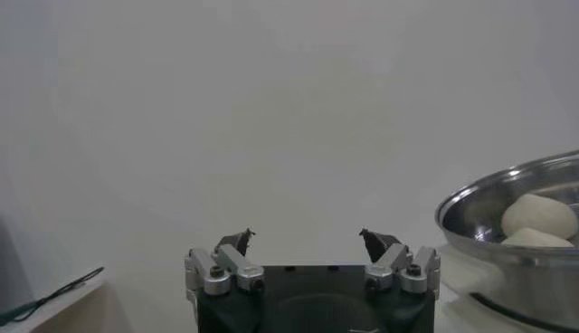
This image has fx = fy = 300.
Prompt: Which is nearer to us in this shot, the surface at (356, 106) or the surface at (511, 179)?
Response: surface at (511, 179)

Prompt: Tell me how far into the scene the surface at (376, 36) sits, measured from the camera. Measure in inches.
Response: 23.5

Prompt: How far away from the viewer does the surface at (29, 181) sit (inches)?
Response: 25.9

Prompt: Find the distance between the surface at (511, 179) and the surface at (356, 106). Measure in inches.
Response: 11.7

